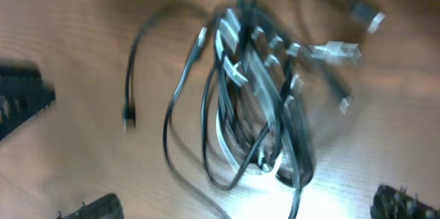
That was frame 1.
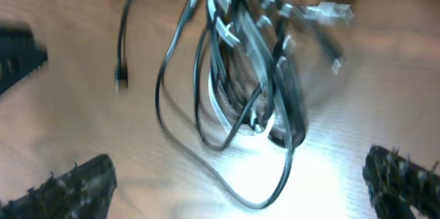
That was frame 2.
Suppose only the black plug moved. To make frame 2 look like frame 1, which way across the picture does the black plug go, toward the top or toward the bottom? toward the bottom
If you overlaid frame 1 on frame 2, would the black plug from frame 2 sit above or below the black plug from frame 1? above
